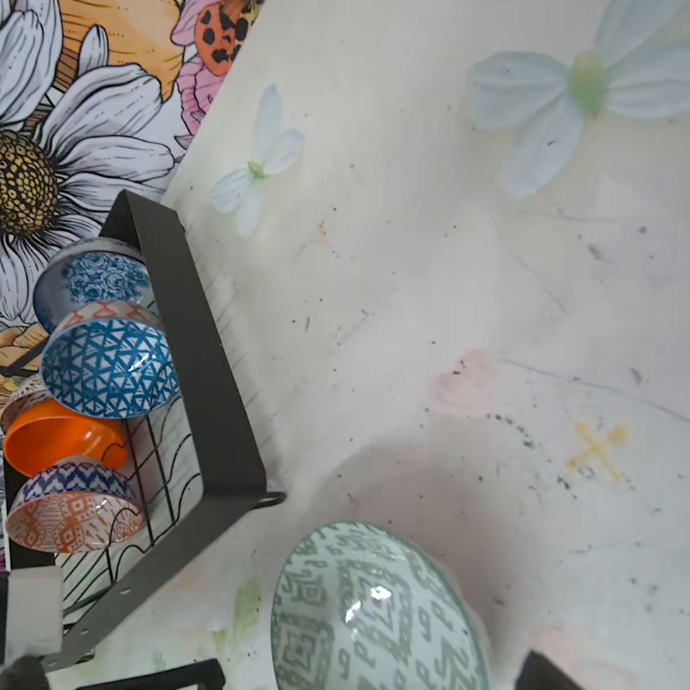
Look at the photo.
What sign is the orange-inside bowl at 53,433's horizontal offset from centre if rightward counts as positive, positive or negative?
negative

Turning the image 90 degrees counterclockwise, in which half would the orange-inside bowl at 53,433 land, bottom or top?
bottom

